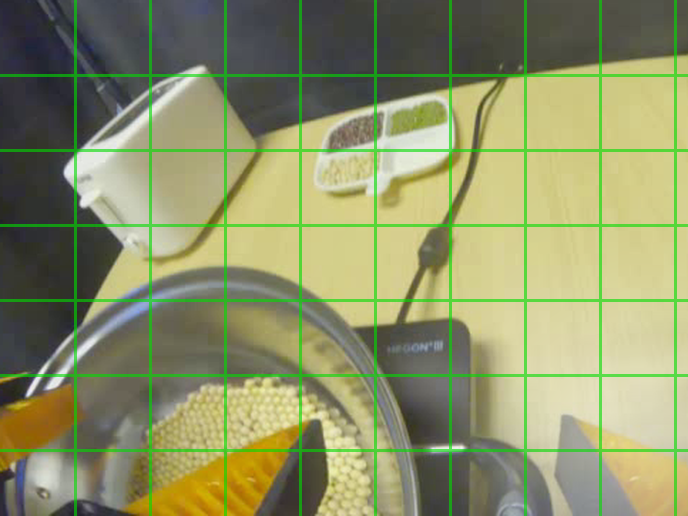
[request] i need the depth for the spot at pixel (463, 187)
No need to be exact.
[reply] around 42 centimetres
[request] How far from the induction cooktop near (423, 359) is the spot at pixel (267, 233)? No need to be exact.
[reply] around 30 centimetres
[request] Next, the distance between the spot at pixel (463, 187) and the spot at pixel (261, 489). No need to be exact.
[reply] around 37 centimetres
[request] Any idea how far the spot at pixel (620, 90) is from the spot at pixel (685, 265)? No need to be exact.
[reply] around 30 centimetres
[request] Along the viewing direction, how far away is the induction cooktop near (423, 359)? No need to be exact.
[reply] around 24 centimetres
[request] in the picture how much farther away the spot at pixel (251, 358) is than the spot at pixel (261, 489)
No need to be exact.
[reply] around 16 centimetres
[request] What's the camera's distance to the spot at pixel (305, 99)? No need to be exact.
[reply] around 66 centimetres
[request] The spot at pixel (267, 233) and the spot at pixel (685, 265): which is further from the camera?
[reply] the spot at pixel (267, 233)
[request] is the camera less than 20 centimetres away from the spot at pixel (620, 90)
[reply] no
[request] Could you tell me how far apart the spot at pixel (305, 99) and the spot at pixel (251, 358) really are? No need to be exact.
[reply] around 52 centimetres
